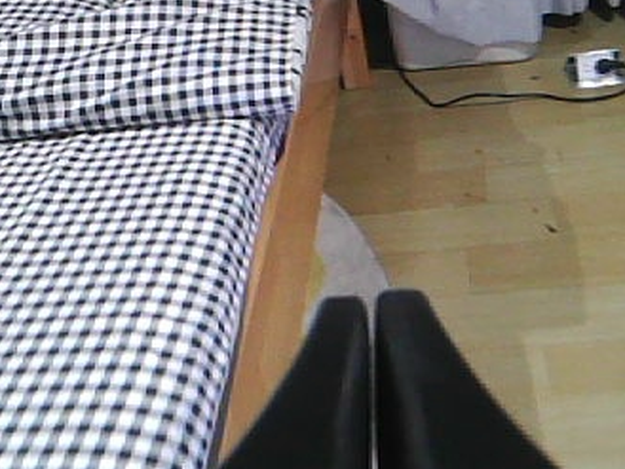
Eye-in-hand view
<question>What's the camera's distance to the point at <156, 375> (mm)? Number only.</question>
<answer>806</answer>
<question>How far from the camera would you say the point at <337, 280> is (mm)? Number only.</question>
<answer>1619</answer>
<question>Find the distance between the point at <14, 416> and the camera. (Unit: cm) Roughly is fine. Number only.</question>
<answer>79</answer>
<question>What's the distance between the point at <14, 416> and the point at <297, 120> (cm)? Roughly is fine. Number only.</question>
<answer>62</answer>
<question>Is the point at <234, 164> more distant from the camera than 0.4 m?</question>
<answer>yes</answer>
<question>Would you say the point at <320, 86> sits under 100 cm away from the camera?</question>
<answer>no</answer>
